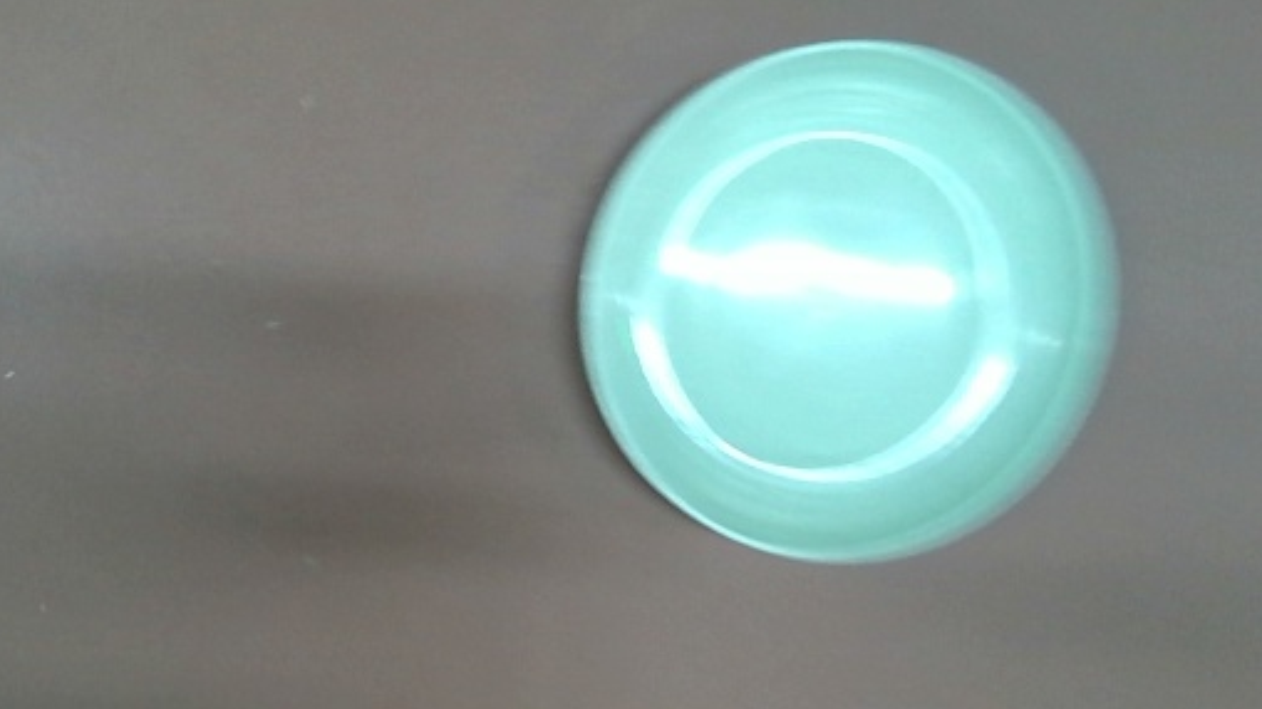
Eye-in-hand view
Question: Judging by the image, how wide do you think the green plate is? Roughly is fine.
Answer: About 8 inches

